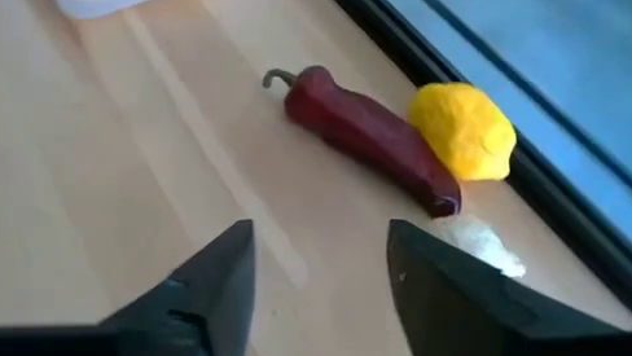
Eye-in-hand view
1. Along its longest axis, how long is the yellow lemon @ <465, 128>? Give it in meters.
0.071 m
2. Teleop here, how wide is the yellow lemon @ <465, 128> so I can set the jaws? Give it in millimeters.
43 mm
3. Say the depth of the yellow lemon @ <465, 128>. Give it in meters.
0.238 m
